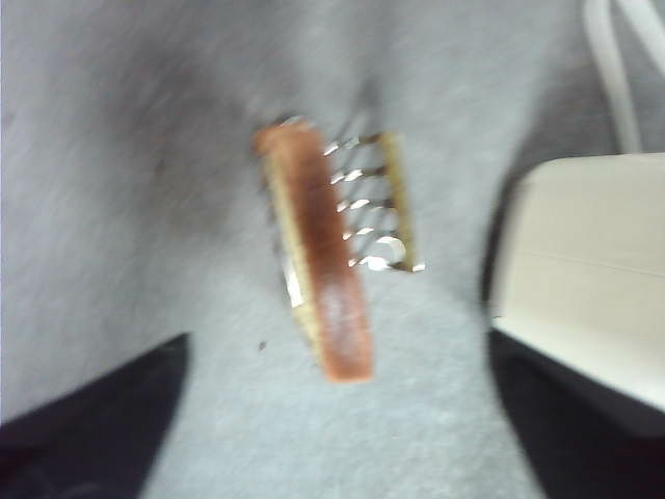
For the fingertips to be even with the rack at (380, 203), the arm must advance 20.3 centimeters.
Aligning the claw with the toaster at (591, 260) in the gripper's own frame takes 14.8 centimeters right and 3.2 centimeters down.
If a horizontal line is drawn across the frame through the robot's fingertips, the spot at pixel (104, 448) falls below it.
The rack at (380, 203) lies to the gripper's right.
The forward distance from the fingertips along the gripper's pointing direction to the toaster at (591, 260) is 14.4 centimeters.
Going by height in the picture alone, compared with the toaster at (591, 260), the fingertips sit lower.
